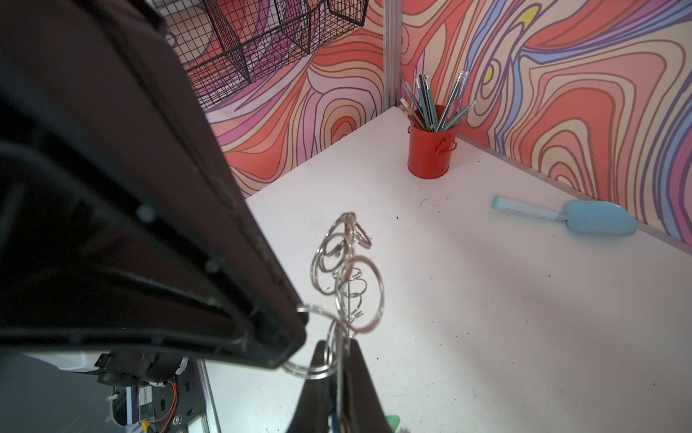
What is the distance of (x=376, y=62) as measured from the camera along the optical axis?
2.230 feet

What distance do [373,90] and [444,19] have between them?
0.232 m

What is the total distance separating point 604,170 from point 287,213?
61.7 centimetres

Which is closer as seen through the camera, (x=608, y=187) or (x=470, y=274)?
(x=470, y=274)

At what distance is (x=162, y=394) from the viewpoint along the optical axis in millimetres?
379

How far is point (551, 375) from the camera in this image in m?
0.316

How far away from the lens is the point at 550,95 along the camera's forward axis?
1.472 ft

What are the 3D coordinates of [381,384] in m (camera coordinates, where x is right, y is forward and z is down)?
(0.071, 0.345, 0.225)

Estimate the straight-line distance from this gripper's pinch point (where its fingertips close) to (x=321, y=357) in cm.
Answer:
1.3

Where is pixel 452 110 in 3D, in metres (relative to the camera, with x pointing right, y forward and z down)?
(0.239, 0.479, -0.196)

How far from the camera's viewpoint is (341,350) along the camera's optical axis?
8.2 centimetres

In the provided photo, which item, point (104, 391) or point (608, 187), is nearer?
point (104, 391)

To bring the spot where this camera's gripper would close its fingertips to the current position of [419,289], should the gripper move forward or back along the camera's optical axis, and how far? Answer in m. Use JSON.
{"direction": "forward", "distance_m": 0.316}

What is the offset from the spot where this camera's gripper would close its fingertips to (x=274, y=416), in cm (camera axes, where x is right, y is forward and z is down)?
(-8.1, 25.2, 21.9)

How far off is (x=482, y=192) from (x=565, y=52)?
0.246m

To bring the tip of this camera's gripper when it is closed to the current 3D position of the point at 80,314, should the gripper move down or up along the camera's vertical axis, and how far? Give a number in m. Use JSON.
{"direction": "up", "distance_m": 0.030}

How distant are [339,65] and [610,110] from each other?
535 mm

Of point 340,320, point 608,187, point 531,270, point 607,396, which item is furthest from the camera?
point 608,187

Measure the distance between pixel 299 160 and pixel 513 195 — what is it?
20.82 inches

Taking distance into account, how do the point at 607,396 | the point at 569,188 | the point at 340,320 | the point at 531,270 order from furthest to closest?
the point at 569,188 > the point at 531,270 > the point at 607,396 > the point at 340,320

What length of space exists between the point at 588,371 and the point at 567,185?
33.7 centimetres

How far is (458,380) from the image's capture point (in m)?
0.330

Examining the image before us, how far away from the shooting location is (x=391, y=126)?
0.690 m

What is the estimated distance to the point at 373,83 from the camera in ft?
2.336

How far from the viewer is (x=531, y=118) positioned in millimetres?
490

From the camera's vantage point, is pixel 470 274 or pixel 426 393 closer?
pixel 426 393

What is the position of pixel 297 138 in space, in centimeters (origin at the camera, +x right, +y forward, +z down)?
(-9.6, 67.6, -20.3)
